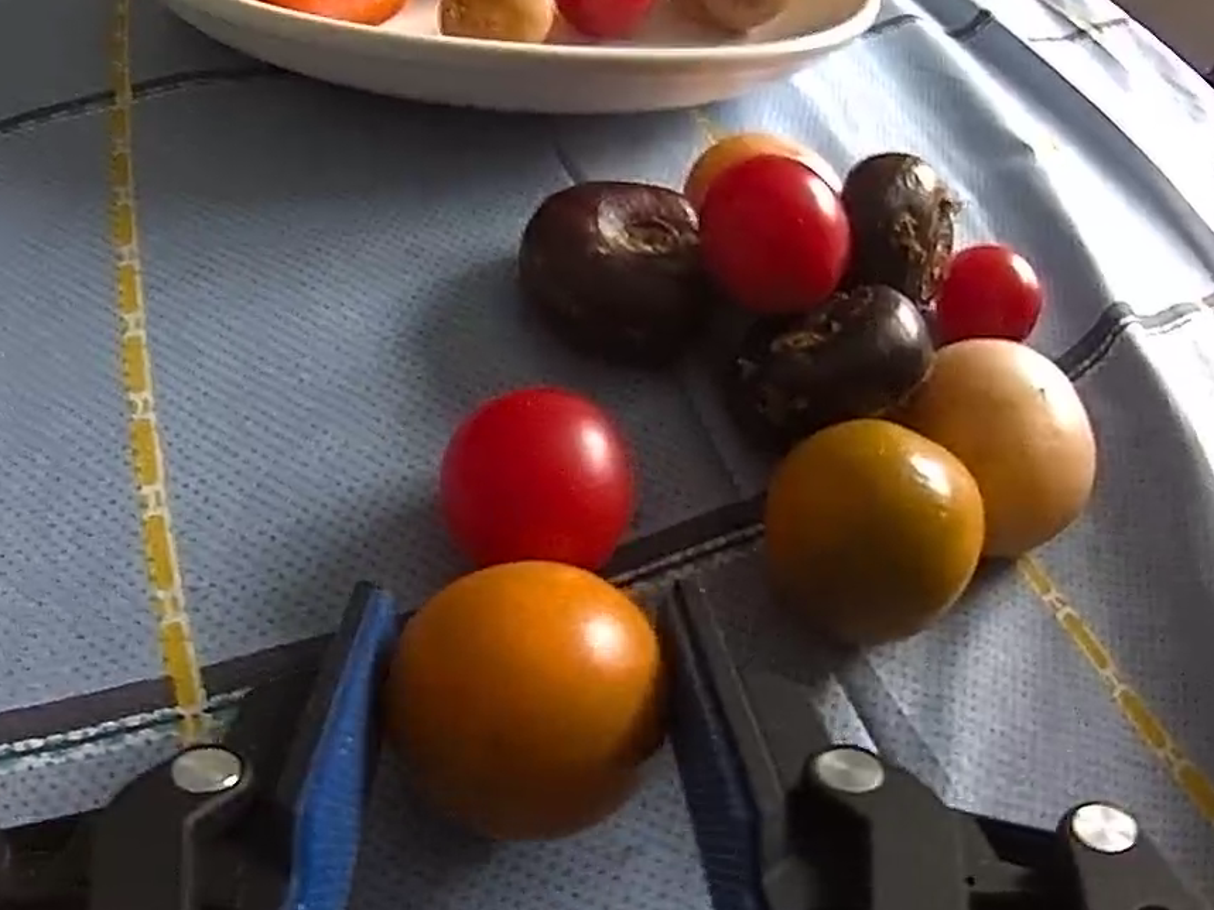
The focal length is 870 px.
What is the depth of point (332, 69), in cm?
18.9
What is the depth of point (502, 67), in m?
0.177
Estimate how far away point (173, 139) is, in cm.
19.8
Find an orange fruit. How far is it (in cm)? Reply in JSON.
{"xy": [523, 684], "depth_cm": 9.2}
